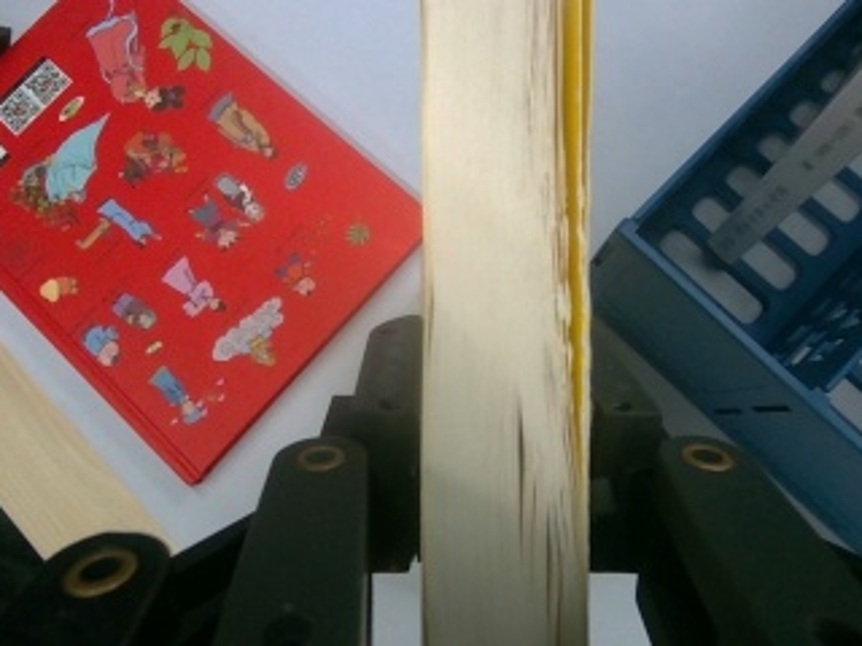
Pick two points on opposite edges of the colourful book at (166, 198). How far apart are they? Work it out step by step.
Real size ≈ 17.2 cm
Opposite edges: (38, 327), (278, 87)
Size in the image = √((278 − 38)² + (327 − 87)²) = 339 px
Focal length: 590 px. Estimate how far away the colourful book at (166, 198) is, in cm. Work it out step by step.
Distance from the camera = focal length × real size ÷ size in the image = 590 × 17.2 ÷ 339 = 29.9 cm
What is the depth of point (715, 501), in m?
0.063
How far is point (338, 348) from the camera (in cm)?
29.0
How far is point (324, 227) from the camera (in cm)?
28.9
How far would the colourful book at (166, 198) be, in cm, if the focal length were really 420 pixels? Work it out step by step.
Distance from the camera = focal length × real size ÷ size in the image = 420 × 17.2 ÷ 339 = 21.3 cm
